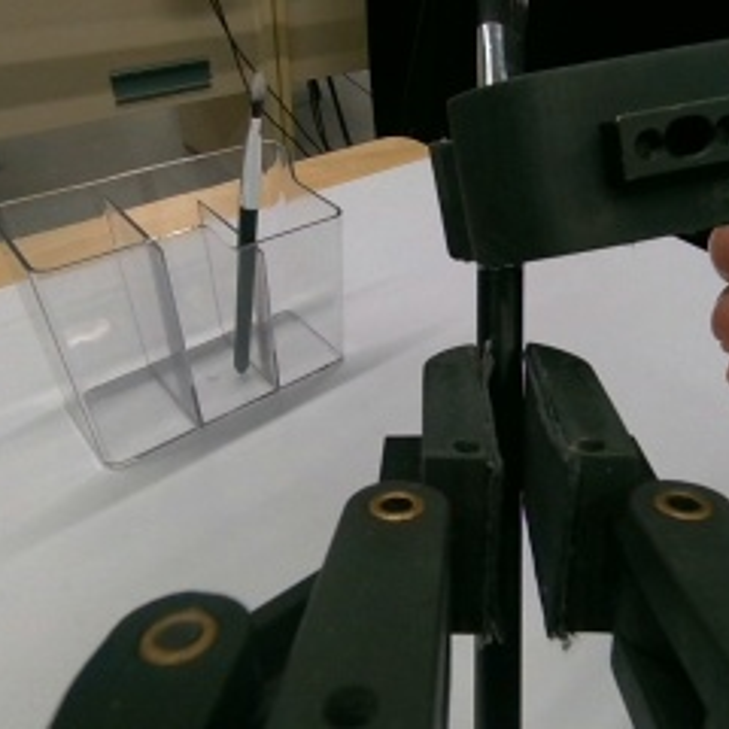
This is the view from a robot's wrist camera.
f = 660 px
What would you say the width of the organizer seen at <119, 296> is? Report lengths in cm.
12.6
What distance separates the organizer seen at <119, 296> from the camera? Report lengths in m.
0.244
